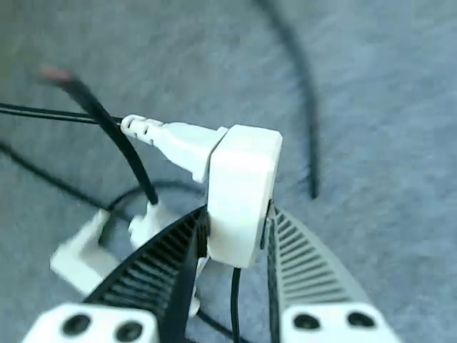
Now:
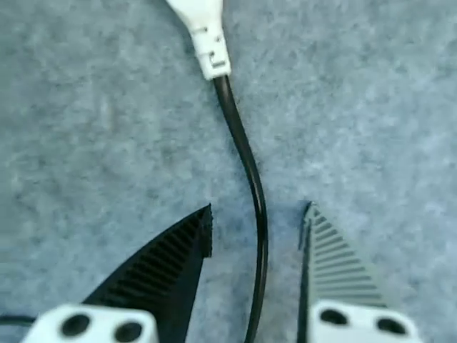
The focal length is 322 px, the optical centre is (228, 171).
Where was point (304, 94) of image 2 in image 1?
out of view
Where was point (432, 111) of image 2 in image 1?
out of view
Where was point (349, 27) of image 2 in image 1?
out of view
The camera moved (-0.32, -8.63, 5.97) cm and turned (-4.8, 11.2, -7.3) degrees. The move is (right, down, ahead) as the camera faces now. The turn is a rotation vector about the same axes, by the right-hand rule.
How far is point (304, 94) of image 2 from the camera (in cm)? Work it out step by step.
Same point in image 1: out of view, so can't triangulate
Estimated depth ≈ 10.6 cm
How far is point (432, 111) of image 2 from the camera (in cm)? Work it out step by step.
Same point in image 1: out of view, so can't triangulate
Estimated depth ≈ 10.2 cm
